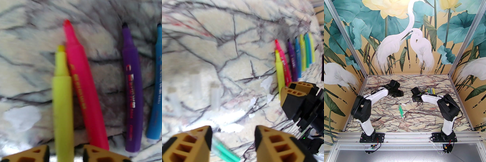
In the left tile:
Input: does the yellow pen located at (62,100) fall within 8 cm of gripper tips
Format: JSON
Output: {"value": true}
